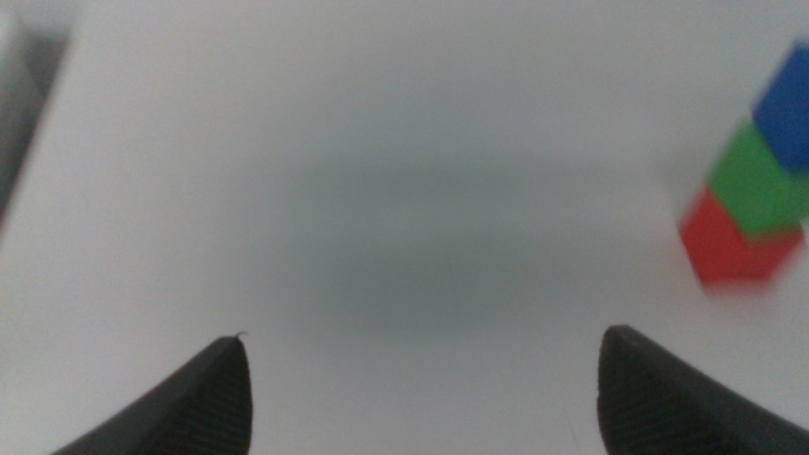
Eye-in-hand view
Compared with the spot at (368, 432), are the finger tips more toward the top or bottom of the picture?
Top
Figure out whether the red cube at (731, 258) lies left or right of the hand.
Right
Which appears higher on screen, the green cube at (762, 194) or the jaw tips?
The green cube at (762, 194)
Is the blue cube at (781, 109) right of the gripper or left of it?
Right
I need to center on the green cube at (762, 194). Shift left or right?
Right
